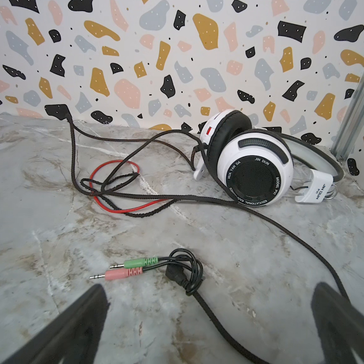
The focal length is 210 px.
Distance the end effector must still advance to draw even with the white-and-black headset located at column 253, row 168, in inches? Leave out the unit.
6.5
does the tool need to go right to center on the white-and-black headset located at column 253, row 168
Yep
